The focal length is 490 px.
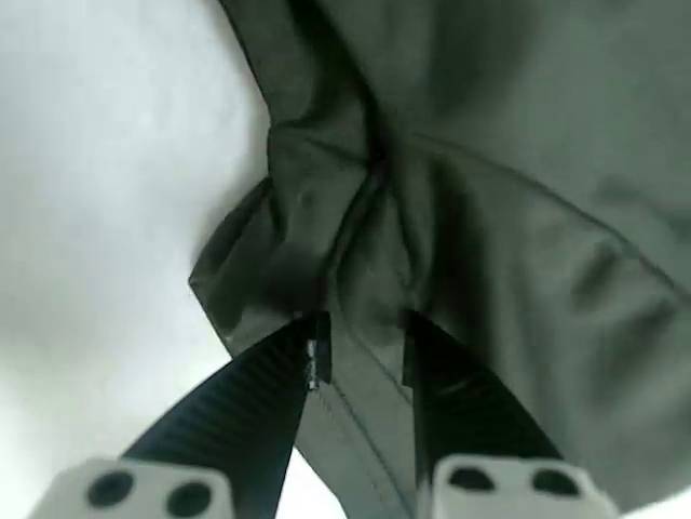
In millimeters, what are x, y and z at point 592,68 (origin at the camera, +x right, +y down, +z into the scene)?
(51, -41, 106)

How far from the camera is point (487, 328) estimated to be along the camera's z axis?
12.7cm

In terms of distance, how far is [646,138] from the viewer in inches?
4.44

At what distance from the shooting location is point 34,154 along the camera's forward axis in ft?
0.373

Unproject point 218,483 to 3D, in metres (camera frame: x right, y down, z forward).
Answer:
(-0.020, 0.033, 0.072)

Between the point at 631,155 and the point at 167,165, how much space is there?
10.9cm

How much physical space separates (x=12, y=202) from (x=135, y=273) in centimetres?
3.2

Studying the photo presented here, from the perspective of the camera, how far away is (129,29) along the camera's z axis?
105mm

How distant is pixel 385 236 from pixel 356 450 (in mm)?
67

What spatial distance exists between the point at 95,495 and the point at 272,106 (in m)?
0.080

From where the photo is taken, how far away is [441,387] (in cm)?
9.9

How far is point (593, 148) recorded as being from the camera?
11.4 cm

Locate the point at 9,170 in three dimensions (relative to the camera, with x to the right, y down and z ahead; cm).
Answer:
(-8.2, -2.1, 11.5)

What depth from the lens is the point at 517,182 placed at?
0.378 ft

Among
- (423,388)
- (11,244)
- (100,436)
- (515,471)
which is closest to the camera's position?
(515,471)

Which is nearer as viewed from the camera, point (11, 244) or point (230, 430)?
point (230, 430)

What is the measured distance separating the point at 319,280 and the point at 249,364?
27mm

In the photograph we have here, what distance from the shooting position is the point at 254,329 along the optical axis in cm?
12.7

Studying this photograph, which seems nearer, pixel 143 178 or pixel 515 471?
pixel 515 471

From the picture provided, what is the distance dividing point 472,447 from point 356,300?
5.0 centimetres

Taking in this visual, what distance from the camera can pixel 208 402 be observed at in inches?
3.72

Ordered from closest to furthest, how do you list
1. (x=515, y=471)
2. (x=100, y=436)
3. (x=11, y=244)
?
(x=515, y=471)
(x=11, y=244)
(x=100, y=436)

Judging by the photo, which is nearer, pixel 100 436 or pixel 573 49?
pixel 573 49
